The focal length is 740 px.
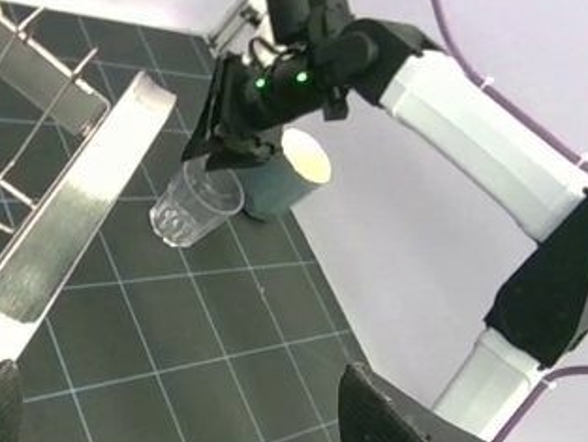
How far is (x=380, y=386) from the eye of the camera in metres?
0.129

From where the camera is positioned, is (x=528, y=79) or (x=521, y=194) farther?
(x=528, y=79)

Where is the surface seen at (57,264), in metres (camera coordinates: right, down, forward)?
(-0.073, 0.013, 0.221)

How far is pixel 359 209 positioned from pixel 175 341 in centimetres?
40.5

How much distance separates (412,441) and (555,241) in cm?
49.8

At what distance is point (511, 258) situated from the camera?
968mm

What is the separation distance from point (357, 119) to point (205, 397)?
498 millimetres

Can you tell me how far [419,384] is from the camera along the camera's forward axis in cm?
105.7

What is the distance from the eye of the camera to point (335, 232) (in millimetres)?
1105

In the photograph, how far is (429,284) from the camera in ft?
3.413

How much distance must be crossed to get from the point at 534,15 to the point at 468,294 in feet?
1.147

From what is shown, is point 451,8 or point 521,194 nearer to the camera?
point 521,194

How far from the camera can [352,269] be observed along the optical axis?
1.076 metres

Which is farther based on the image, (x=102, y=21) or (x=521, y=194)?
(x=102, y=21)

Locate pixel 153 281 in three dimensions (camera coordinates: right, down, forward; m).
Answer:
(-0.161, 0.069, 0.828)

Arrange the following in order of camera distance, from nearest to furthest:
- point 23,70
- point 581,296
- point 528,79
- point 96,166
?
point 96,166 < point 23,70 < point 581,296 < point 528,79

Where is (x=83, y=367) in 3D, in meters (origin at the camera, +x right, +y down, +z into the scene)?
(-0.207, 0.144, 0.699)

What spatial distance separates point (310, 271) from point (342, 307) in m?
0.068

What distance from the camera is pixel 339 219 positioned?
44.25 inches

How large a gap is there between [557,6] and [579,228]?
1.496 ft

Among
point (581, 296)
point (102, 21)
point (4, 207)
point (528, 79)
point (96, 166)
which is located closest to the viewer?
point (96, 166)

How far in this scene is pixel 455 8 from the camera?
3.290 feet

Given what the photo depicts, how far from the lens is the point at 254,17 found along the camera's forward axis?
2.538 ft
